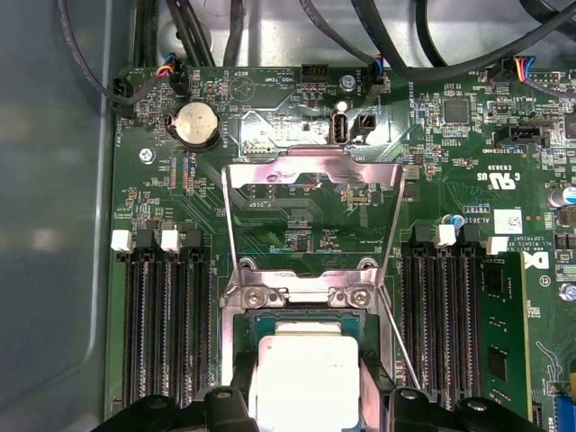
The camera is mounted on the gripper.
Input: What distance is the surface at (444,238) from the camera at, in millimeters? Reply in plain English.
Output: The camera is separated from the surface at (444,238) by 146 millimeters.
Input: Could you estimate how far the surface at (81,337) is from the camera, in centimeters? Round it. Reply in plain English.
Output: The surface at (81,337) is at a depth of 15 centimeters.
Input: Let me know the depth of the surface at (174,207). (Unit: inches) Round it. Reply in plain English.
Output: The surface at (174,207) lies at roughly 7 inches from the camera.
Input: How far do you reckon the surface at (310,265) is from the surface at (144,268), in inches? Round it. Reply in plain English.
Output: As the crow flies, the surface at (310,265) to the surface at (144,268) is 3 inches.
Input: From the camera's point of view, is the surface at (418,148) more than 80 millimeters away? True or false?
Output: true
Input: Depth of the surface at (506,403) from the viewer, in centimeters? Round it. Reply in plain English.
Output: From the lens, the surface at (506,403) is about 14 centimeters away.
